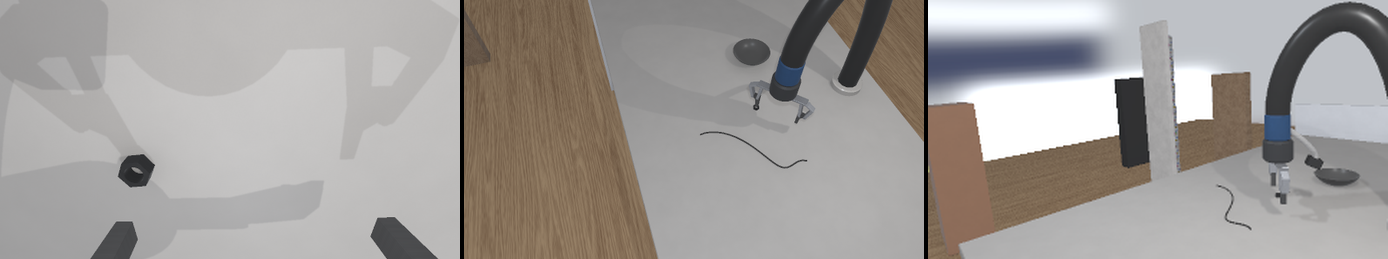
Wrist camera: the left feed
How far in the gripper's pointing direction does the nut lie beyond the fingertips? Answer in millimeters. Tell me briefly. -> Roughly 30 mm ahead of the tips.
How much should the claw move across and up or down to aim at the nut? Answer in millimeters. Tell me briefly. -> 67 mm left and 8 mm up to line up with the nut.
